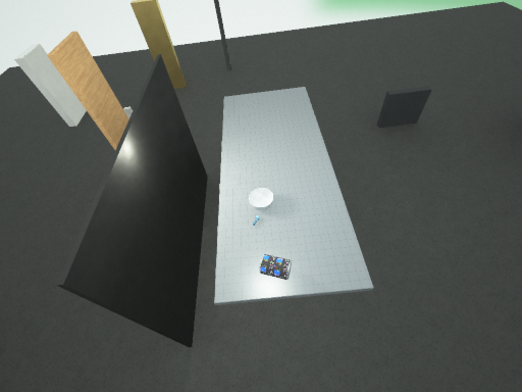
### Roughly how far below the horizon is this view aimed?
51 degrees

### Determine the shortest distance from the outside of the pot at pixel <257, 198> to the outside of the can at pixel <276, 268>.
224 millimeters

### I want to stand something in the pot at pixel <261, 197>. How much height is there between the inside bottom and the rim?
46 millimeters

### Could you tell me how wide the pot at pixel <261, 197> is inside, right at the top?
111 millimeters

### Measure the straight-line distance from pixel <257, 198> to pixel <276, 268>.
395 millimeters

